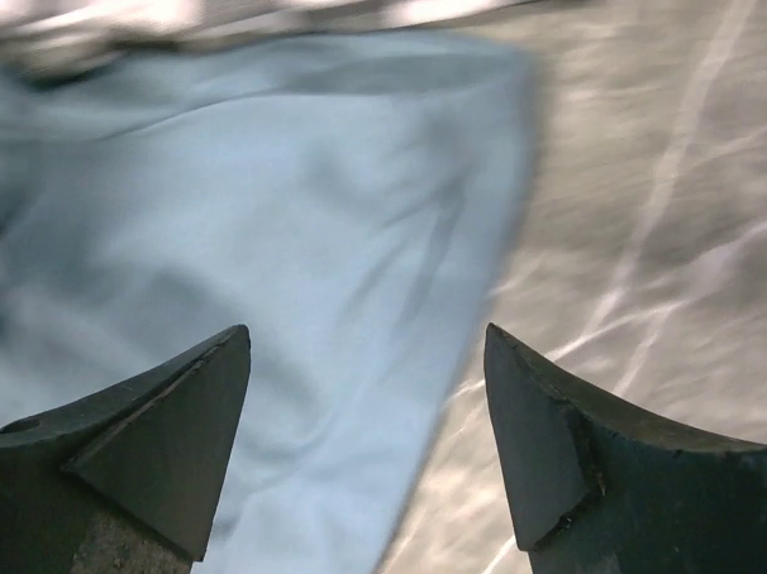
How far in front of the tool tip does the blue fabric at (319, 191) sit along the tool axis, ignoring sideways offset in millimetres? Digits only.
83

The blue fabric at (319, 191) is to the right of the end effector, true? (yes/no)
No.

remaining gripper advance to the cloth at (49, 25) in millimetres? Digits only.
107

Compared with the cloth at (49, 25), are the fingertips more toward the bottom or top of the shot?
Bottom.

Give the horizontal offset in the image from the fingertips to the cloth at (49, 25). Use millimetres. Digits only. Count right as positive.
-120

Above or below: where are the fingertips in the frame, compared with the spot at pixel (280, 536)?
Above.

